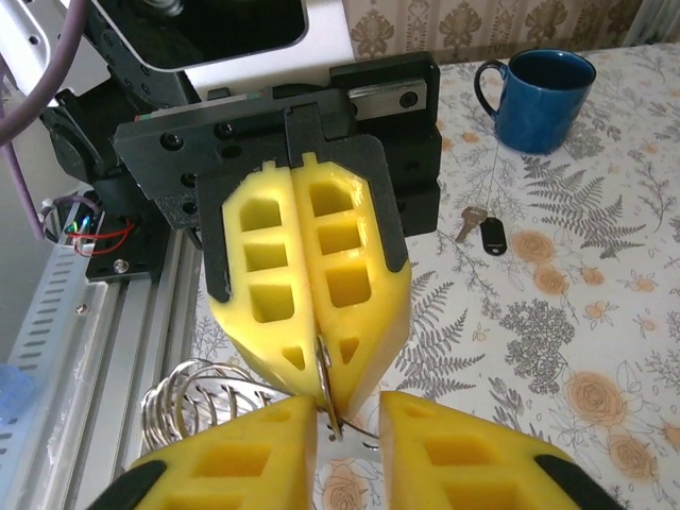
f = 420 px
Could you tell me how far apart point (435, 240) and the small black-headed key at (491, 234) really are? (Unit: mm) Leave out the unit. 56
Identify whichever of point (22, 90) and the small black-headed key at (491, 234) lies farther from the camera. small black-headed key at (491, 234)
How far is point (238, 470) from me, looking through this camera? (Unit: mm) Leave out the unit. 73
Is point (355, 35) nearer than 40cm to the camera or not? no
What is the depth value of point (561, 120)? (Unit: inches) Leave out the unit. 17.4
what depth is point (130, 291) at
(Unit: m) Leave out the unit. 0.387
